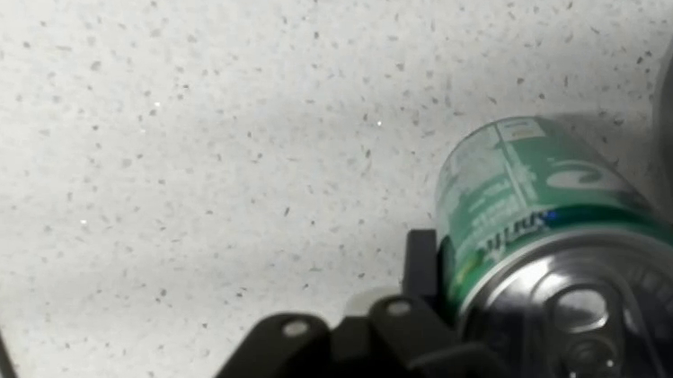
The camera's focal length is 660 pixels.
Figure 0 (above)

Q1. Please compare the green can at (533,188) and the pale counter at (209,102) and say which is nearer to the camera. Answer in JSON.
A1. {"answer": "green can"}

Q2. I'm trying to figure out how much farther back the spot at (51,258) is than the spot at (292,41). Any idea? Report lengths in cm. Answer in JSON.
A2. {"answer_cm": 4.6}

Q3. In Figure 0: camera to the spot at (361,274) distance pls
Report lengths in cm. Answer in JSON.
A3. {"answer_cm": 26.6}

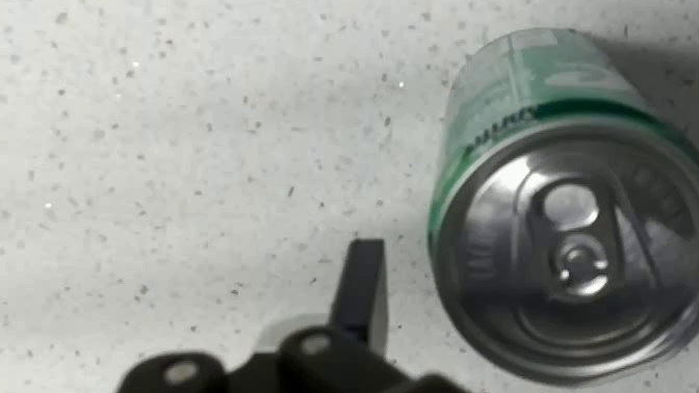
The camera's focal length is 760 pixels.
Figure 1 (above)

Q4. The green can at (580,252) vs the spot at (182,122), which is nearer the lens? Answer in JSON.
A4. {"answer": "green can at (580,252)"}

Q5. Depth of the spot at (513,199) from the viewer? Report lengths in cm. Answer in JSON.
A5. {"answer_cm": 13.3}

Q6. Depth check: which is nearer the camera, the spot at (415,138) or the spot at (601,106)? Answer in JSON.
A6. {"answer": "spot at (601,106)"}

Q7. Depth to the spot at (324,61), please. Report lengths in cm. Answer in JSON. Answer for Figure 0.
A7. {"answer_cm": 23.8}

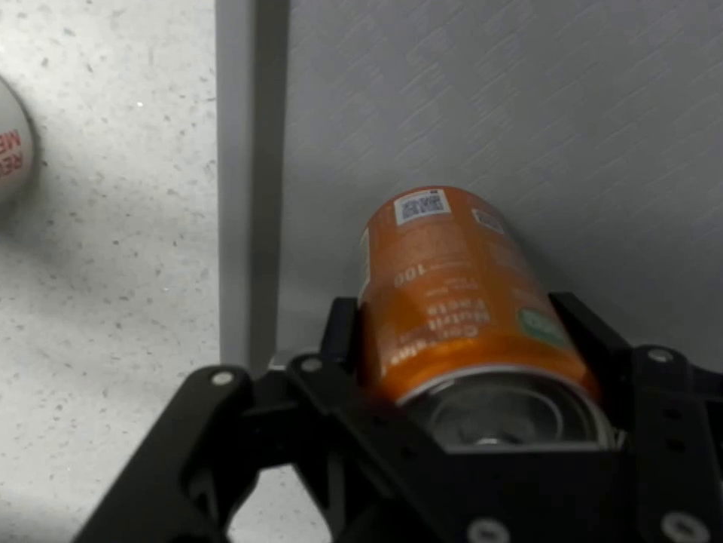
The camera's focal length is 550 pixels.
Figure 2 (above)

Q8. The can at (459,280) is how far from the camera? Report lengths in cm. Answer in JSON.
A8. {"answer_cm": 14.1}

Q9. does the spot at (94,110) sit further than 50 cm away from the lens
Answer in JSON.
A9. {"answer": false}

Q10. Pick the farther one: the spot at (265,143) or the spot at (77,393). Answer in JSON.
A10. {"answer": "spot at (77,393)"}

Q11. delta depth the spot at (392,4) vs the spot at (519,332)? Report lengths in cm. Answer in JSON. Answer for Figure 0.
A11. {"answer_cm": 9.7}

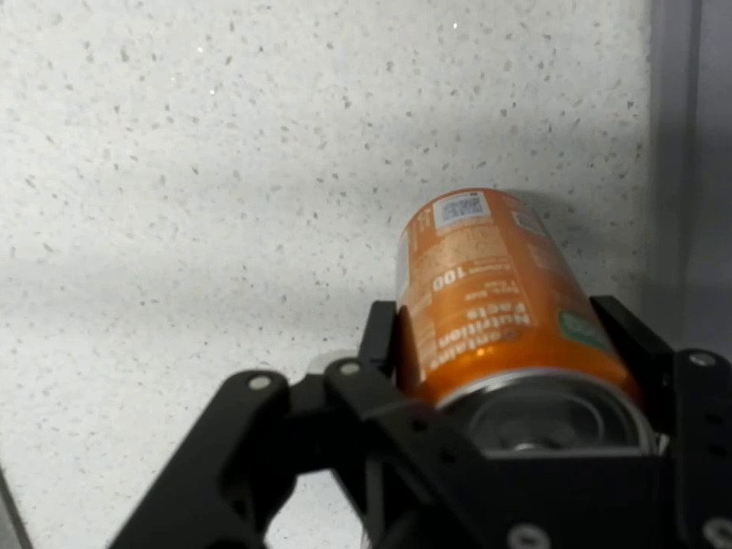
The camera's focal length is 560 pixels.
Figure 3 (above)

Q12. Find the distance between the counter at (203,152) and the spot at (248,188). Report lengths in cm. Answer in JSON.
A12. {"answer_cm": 2.2}

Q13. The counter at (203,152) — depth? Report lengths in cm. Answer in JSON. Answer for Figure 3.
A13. {"answer_cm": 21.8}

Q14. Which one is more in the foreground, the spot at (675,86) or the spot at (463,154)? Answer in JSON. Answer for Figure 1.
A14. {"answer": "spot at (463,154)"}

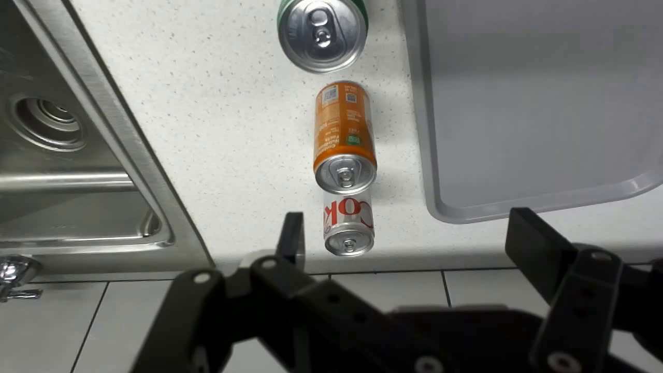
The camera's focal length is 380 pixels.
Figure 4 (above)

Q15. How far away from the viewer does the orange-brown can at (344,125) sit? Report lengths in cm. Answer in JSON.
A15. {"answer_cm": 33.1}

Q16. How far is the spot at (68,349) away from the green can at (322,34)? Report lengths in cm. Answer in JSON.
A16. {"answer_cm": 68.5}

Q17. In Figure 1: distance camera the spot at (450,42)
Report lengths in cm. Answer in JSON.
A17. {"answer_cm": 22.6}

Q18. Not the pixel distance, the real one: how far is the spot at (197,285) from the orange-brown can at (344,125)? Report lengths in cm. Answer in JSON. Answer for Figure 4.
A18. {"answer_cm": 24.5}

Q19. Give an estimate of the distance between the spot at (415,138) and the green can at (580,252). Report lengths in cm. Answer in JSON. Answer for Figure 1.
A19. {"answer_cm": 11.1}

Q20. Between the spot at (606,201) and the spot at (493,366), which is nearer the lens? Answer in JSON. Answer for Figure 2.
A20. {"answer": "spot at (493,366)"}

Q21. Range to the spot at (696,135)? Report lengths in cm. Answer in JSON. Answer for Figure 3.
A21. {"answer_cm": 19.9}

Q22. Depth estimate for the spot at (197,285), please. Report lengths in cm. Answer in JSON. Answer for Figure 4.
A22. {"answer_cm": 10.3}

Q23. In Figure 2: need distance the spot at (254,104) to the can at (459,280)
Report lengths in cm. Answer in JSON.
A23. {"answer_cm": 8.9}

